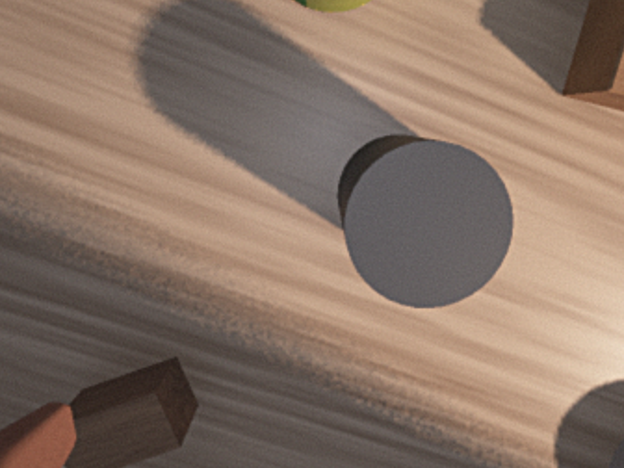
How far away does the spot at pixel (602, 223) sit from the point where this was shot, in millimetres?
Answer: 219 mm.
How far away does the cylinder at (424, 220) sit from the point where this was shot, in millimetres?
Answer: 151 mm.
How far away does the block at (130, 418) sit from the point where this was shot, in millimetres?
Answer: 205 mm.
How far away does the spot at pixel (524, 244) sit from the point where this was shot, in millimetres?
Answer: 221 mm.
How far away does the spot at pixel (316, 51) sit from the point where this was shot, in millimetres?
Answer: 208 mm.
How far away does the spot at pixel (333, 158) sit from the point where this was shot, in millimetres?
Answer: 216 mm.
